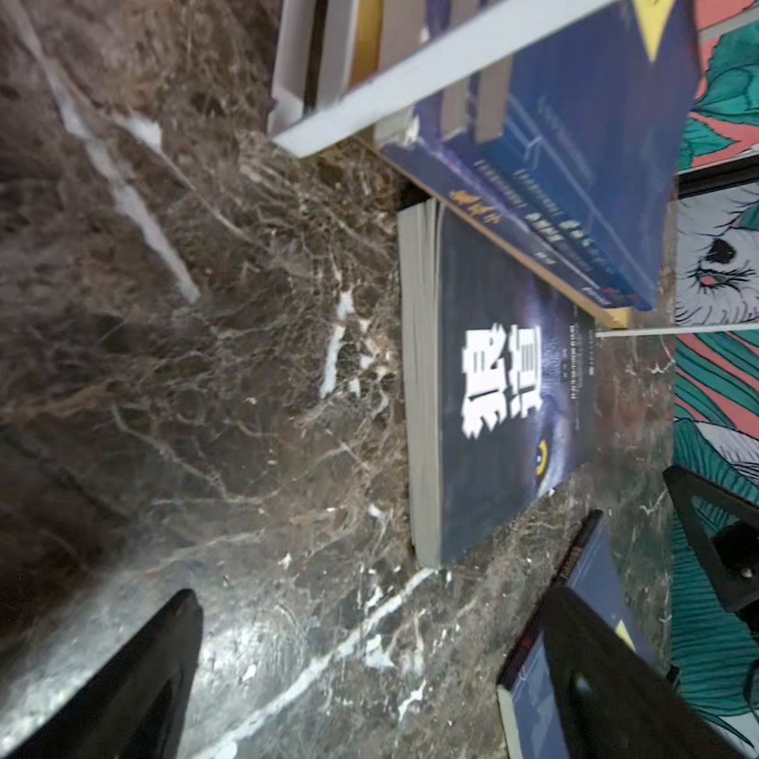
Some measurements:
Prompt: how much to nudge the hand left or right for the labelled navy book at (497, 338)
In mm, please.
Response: It's 67 mm to the right.

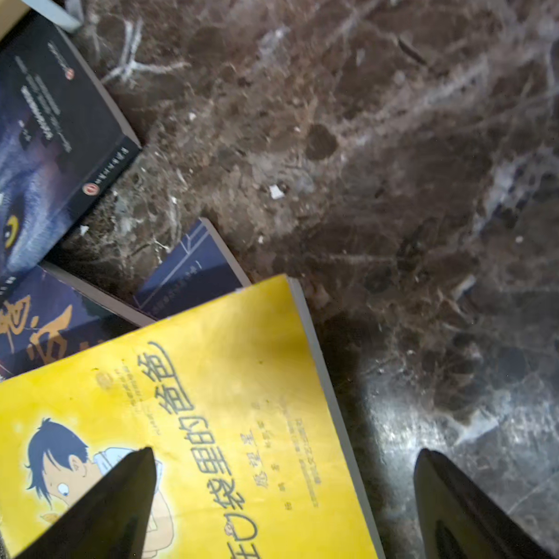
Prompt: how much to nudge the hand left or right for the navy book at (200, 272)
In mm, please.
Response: It's 42 mm to the left.

